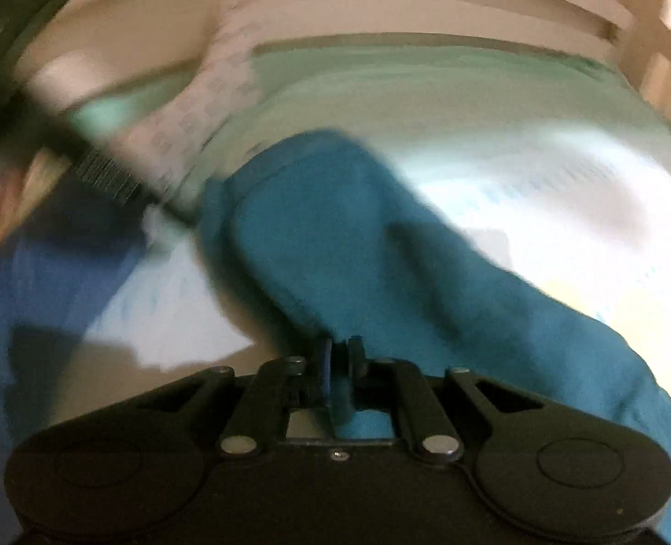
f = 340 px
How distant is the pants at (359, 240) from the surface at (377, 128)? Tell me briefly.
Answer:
Looks like 20.9 cm.
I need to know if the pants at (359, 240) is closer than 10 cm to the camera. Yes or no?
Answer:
no
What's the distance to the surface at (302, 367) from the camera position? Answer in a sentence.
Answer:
It's 10.1 cm away.
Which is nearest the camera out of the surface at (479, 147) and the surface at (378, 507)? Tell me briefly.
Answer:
The surface at (378, 507), it seems.
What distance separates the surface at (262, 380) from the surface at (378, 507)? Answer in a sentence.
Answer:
They're about 5.0 cm apart.
